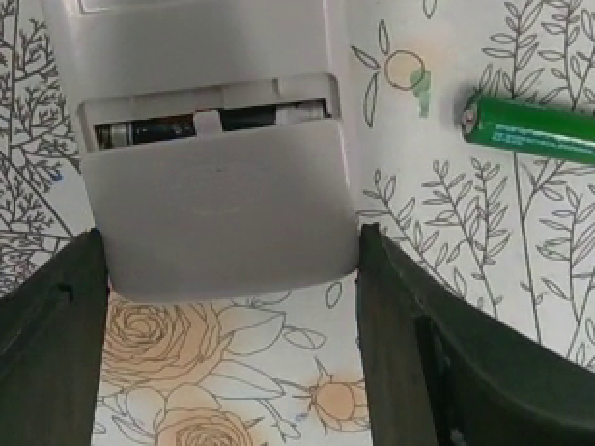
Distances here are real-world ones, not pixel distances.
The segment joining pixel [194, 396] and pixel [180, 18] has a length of one hundred nine millimetres.
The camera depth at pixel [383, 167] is one hundred sixty-five millimetres.
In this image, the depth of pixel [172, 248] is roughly one hundred forty-one millimetres.
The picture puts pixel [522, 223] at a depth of one hundred seventy-three millimetres.
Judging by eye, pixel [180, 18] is one hundred twenty-three millimetres from the camera.
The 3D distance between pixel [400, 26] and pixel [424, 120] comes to twenty-one millimetres.
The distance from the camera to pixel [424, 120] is one hundred sixty millimetres.
